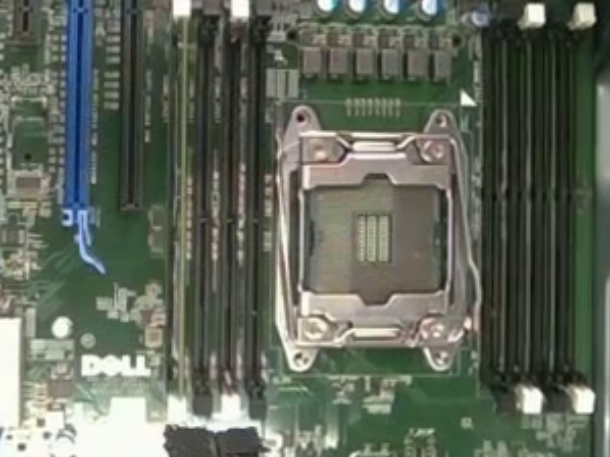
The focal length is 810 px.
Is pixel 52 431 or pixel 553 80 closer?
pixel 52 431

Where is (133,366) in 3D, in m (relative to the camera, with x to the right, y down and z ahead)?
(-0.066, 0.053, 0.310)

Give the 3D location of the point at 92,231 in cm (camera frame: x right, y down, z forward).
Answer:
(-8.2, 0.1, 30.4)

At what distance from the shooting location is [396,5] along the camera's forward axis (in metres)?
0.316

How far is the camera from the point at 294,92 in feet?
1.040

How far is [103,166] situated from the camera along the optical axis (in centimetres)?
30.3

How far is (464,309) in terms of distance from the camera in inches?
13.15

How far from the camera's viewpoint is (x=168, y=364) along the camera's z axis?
0.312 m

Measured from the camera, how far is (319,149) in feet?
1.039

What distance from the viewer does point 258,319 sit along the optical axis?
0.318 meters

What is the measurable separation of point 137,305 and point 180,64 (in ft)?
0.312

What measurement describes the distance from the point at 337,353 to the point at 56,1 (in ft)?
0.580

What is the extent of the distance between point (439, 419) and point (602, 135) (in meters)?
0.131

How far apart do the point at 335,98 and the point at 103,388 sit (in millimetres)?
145

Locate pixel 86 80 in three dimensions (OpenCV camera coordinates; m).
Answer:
(-0.083, -0.056, 0.297)

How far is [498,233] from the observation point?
0.336m

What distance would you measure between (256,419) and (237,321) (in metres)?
0.038

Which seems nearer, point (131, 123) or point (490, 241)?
point (131, 123)

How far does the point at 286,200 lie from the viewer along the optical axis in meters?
0.317

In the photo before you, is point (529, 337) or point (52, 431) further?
point (529, 337)

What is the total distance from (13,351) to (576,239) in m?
0.226
